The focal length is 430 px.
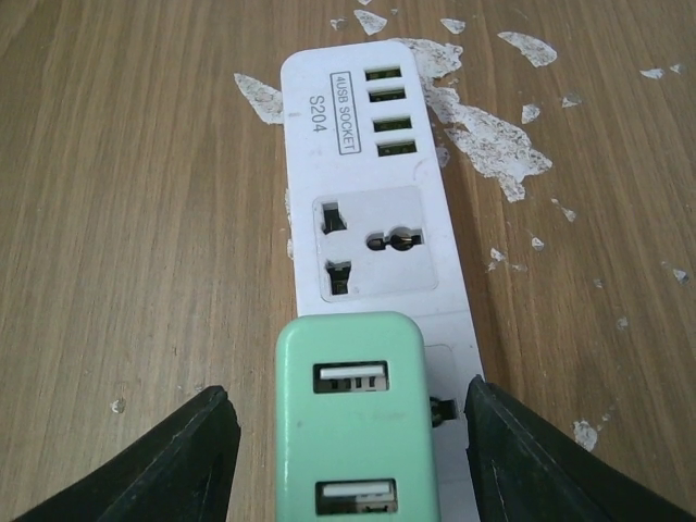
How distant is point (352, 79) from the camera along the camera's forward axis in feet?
0.484

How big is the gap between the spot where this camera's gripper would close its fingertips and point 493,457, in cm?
3.1

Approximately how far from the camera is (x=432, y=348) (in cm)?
11.6

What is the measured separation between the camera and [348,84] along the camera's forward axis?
14.7 cm

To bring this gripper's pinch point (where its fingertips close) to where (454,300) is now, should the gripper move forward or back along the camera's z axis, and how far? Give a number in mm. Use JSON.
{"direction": "forward", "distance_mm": 25}

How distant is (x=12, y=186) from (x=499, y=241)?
0.649 ft

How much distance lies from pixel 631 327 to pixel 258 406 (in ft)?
0.426

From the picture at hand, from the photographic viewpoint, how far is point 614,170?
165 millimetres

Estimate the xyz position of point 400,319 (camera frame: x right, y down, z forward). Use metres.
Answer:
(0.009, 0.010, 0.073)

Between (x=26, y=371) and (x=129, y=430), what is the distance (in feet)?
0.148

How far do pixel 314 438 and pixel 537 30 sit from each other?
0.664 ft

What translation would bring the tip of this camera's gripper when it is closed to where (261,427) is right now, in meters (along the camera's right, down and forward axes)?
(-0.029, 0.021, 0.043)

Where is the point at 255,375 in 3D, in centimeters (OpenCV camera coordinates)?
(-3.2, 3.9, 14.5)

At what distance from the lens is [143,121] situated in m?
0.183

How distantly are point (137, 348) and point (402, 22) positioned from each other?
0.179 metres

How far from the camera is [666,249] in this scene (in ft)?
0.504

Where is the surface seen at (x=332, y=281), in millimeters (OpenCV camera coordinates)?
(-5, 5, 125)

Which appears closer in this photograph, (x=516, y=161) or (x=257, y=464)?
(x=257, y=464)

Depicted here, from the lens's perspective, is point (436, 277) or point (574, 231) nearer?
point (436, 277)

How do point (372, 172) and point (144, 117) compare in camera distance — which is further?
point (144, 117)

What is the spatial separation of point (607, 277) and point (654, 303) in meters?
0.017

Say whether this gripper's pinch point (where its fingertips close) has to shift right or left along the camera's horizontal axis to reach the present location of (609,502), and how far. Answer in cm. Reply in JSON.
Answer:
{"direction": "right", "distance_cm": 3.0}

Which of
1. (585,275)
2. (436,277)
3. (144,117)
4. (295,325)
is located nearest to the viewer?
(295,325)

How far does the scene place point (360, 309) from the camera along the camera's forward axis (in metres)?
0.120

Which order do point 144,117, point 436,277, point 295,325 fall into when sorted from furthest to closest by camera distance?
1. point 144,117
2. point 436,277
3. point 295,325

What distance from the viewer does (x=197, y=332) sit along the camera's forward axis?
0.151 meters

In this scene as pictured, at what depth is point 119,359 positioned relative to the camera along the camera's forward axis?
149 mm
